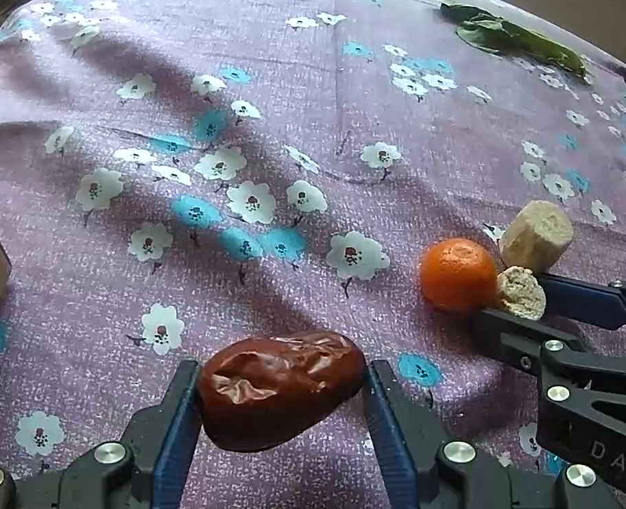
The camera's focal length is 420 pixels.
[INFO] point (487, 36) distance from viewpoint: 38.1 cm
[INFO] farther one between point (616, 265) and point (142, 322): Point (616, 265)
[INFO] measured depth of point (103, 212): 18.3 cm
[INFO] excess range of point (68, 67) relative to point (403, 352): 8.7 cm
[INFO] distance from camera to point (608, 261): 22.8 cm
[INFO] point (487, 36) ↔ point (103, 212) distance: 40.9 cm
